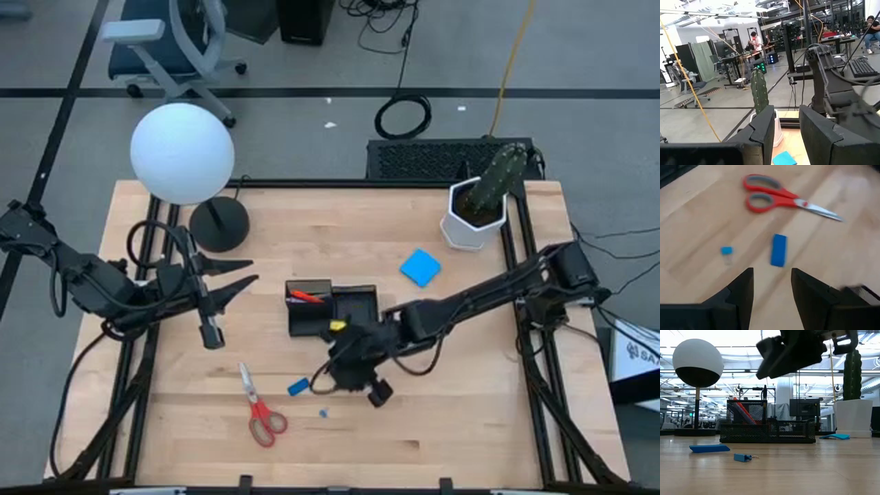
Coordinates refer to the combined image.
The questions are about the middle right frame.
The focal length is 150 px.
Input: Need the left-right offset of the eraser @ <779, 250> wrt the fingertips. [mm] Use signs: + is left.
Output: -21
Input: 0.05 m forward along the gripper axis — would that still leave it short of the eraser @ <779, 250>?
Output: yes
